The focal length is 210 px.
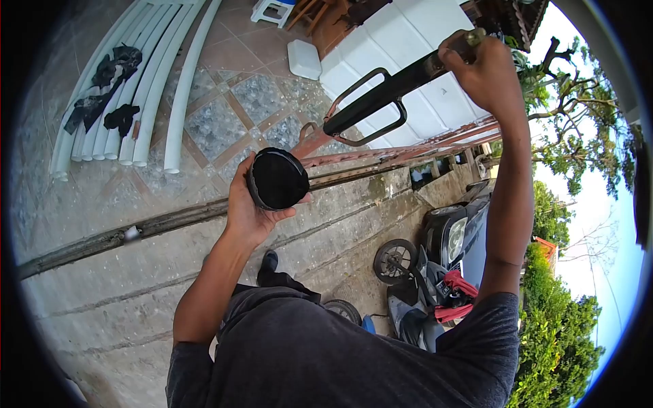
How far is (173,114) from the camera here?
80.4 cm

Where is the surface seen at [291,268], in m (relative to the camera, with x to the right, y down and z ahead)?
(-0.284, 0.525, 1.457)

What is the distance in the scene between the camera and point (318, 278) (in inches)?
62.95

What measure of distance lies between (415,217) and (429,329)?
4.923 ft

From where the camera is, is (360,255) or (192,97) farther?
(360,255)

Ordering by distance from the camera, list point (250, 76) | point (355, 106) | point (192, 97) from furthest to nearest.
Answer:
point (250, 76), point (192, 97), point (355, 106)

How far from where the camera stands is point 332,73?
1.417 m

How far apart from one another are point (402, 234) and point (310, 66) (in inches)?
77.38

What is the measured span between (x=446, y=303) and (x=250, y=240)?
4.928 ft

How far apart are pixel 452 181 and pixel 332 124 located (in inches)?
143.36

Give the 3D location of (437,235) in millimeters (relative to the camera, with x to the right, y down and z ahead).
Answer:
(1237, 444, 2154)

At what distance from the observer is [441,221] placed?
7.576 ft

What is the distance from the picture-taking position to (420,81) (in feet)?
0.940

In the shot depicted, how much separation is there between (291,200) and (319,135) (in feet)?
0.834

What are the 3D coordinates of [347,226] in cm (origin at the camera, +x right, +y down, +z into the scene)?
(15.5, 25.6, 181.6)

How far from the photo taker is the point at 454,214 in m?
2.286

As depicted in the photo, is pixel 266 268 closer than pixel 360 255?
Yes

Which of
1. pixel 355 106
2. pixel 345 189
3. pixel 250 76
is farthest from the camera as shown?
pixel 345 189

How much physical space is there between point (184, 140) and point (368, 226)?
1.687 metres

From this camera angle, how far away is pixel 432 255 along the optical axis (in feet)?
6.790

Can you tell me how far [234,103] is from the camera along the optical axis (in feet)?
3.766

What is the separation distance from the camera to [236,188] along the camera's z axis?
25.0cm

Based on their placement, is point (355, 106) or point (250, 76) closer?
point (355, 106)
